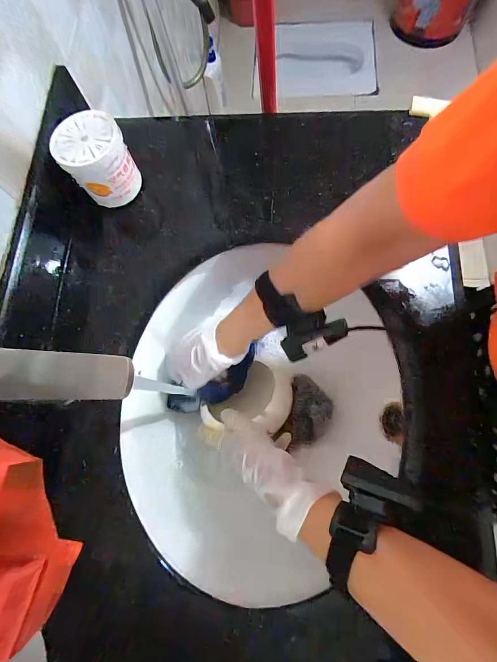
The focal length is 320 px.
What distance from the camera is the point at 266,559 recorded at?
37.0cm

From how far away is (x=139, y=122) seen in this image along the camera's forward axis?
0.466 meters

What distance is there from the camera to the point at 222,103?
1.210m

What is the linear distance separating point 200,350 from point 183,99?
0.700m

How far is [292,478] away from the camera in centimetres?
29.8

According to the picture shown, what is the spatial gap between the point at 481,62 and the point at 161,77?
64.2cm

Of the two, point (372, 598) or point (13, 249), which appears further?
point (13, 249)

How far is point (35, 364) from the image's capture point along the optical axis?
241mm

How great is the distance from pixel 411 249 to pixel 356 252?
1.62 inches

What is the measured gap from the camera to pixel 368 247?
25.7cm

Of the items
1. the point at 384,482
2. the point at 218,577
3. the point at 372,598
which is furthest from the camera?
the point at 218,577

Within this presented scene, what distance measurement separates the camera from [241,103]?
121.3 centimetres

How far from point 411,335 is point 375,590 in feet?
0.814

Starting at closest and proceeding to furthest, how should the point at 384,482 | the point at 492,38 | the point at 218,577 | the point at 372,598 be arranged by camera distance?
the point at 372,598 < the point at 384,482 < the point at 218,577 < the point at 492,38

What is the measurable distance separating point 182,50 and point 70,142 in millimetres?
1100

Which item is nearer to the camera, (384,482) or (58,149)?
(384,482)

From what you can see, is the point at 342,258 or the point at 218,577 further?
the point at 218,577

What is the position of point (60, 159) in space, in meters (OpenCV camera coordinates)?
(-0.208, -0.190, 0.349)

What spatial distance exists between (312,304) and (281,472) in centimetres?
16.5

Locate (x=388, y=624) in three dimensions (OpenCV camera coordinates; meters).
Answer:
(0.096, 0.201, 0.216)

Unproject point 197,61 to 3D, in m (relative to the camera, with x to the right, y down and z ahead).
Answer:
(-0.189, -1.007, 1.179)

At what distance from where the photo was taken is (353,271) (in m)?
0.273

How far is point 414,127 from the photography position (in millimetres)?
424
